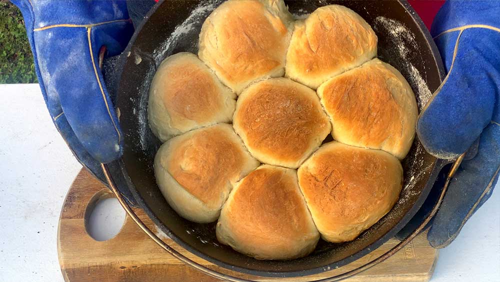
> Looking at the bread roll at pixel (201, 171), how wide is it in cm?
About 8.7 centimetres.
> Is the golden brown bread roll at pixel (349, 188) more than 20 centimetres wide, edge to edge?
No.
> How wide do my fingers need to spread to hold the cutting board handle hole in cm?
About 4.4 centimetres.
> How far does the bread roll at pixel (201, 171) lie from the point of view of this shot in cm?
About 45.5 centimetres.
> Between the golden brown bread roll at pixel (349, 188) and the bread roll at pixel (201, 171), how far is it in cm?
About 13.1 centimetres.
